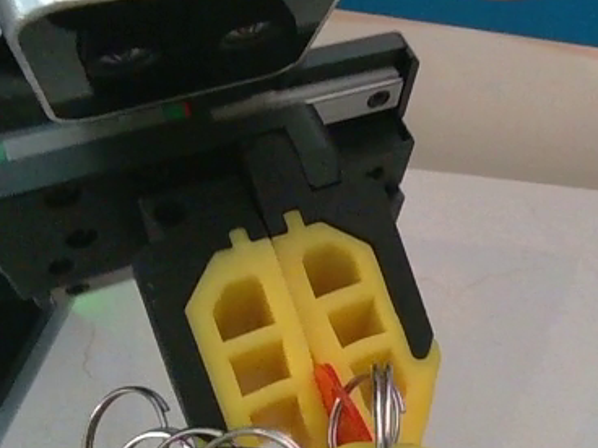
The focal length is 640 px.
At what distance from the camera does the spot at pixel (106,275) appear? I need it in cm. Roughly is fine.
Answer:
15 centimeters
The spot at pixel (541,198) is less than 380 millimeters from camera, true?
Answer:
No
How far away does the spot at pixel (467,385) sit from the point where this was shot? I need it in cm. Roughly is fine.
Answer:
37 centimeters
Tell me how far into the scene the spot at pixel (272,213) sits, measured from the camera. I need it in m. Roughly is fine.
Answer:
0.13 meters
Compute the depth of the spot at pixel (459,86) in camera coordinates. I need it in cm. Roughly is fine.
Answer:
66 centimeters
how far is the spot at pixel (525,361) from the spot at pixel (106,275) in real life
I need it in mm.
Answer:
316 millimeters
